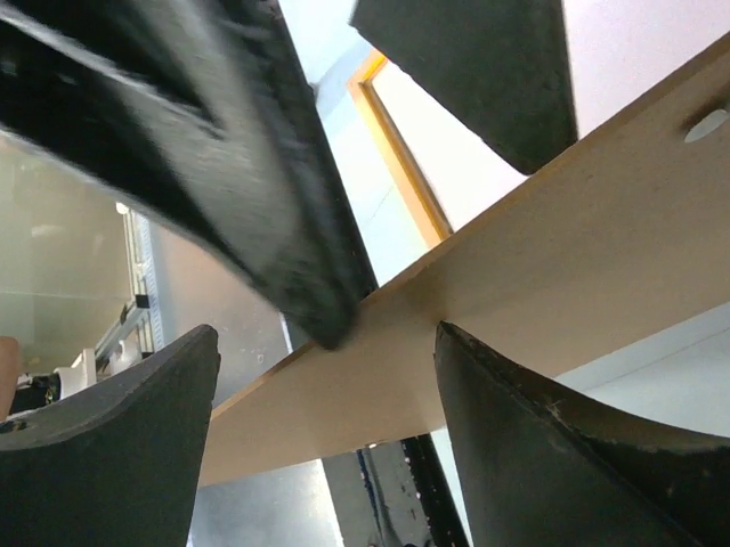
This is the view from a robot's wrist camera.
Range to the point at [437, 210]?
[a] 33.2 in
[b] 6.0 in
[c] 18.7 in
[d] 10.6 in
[c]
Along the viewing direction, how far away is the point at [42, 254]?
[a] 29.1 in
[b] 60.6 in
[b]
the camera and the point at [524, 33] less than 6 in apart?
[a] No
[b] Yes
[b]
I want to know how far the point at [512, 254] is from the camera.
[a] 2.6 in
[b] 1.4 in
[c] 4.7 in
[c]
